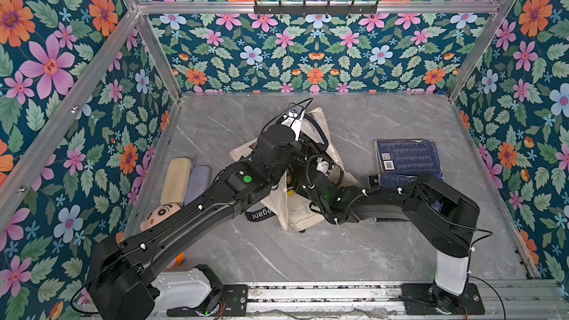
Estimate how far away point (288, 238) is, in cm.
85.7
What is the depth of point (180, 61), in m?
1.139
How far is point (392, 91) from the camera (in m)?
1.268
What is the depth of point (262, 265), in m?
0.812
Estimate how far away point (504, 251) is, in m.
0.834
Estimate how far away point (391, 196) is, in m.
0.569
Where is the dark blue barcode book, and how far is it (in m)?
(413, 156), 0.972 m
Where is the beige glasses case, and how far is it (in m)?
(178, 173), 0.954 m
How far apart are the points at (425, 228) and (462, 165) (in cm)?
63.3
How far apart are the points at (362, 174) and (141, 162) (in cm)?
77.4
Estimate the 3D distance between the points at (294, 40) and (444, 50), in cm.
57.3
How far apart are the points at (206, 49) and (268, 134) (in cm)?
68.3
